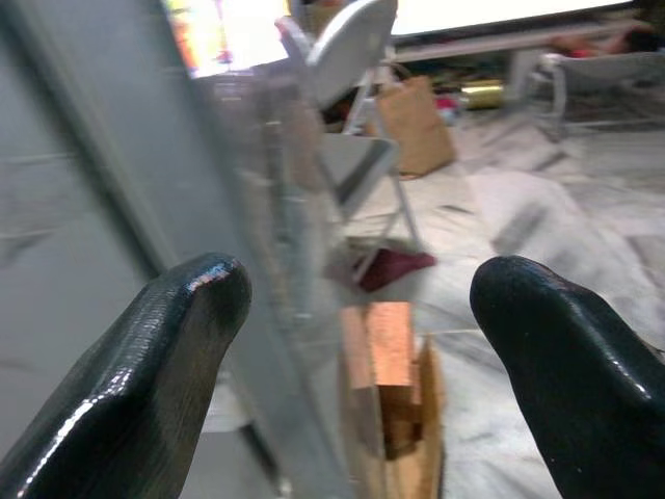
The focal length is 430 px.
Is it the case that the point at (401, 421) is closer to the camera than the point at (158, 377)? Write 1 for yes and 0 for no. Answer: 0
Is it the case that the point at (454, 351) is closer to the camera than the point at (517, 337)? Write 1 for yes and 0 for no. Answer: 0
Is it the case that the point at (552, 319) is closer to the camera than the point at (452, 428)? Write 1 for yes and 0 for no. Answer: 1
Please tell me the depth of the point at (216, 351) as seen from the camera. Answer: 87mm
